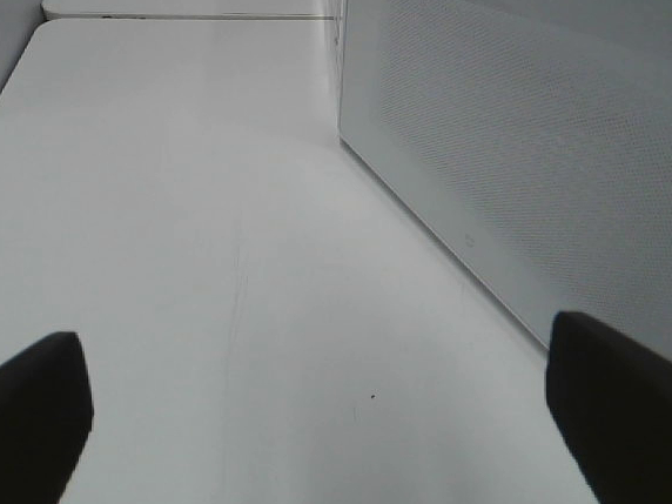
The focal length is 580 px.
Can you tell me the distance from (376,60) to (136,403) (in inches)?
11.85

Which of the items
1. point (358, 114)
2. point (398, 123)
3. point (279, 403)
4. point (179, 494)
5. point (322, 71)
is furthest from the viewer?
point (322, 71)

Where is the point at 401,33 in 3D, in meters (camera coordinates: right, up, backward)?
(0.046, 0.154, -0.403)

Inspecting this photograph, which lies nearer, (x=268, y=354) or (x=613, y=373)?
(x=613, y=373)

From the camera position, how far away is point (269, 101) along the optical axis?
0.59 meters

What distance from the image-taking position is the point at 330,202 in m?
0.50

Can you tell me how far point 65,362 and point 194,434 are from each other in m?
0.28

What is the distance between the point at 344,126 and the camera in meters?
0.53

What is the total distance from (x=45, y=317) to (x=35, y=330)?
11 mm

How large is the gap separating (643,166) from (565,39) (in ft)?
0.24

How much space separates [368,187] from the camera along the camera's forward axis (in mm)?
518

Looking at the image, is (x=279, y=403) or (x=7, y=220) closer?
(x=279, y=403)

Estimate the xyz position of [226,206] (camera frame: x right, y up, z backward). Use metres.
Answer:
(-0.095, 0.040, -0.496)

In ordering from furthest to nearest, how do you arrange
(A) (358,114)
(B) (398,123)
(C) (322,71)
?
1. (C) (322,71)
2. (A) (358,114)
3. (B) (398,123)

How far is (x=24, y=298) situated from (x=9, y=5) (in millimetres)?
369

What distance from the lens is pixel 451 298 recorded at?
0.45m

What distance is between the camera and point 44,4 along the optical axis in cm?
68.6

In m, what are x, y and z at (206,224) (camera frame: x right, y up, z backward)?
(-0.109, 0.023, -0.482)

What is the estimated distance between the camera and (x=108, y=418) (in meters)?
0.38

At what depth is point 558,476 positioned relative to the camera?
367 mm

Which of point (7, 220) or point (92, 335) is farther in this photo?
point (7, 220)

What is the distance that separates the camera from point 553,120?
12.69 inches

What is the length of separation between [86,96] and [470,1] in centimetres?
41.7
